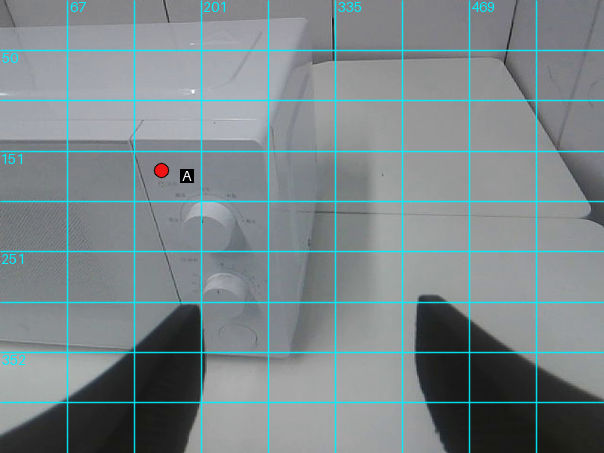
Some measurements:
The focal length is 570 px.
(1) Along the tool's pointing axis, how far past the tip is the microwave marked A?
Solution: 0.170 m
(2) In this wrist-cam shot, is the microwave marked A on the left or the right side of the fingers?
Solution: left
